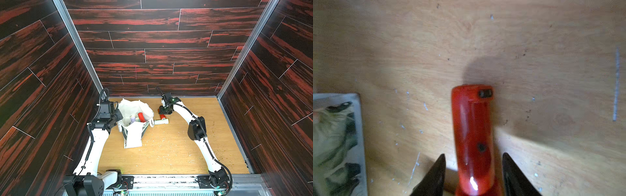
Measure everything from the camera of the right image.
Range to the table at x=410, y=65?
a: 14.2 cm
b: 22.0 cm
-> a: 14.2 cm
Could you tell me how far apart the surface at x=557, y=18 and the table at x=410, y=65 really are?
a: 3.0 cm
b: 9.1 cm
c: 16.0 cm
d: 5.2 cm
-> c: 16.0 cm
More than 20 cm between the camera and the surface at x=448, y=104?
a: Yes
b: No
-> b: No
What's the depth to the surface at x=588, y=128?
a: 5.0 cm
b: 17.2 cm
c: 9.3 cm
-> c: 9.3 cm
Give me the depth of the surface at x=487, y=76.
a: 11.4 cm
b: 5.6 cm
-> a: 11.4 cm
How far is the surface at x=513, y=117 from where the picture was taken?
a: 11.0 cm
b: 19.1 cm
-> a: 11.0 cm
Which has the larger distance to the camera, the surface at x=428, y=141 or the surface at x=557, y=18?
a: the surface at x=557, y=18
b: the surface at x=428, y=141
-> b: the surface at x=428, y=141
